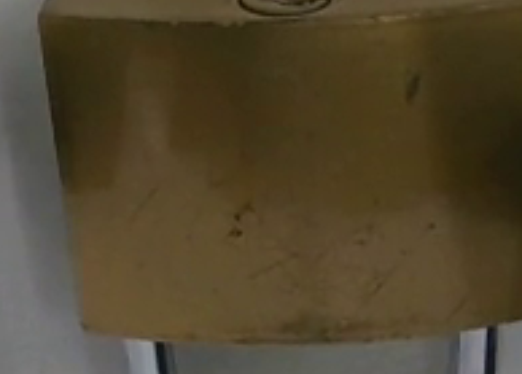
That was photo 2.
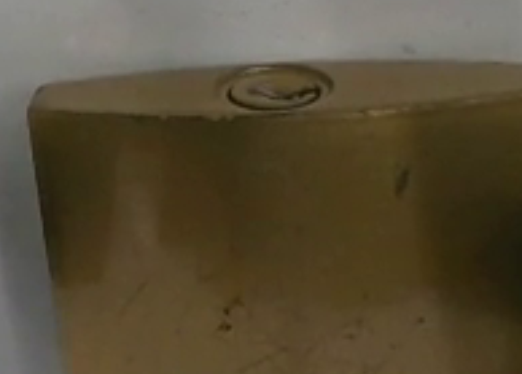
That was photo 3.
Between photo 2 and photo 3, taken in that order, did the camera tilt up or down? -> up
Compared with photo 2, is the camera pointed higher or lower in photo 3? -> higher
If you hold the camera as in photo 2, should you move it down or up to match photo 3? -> up
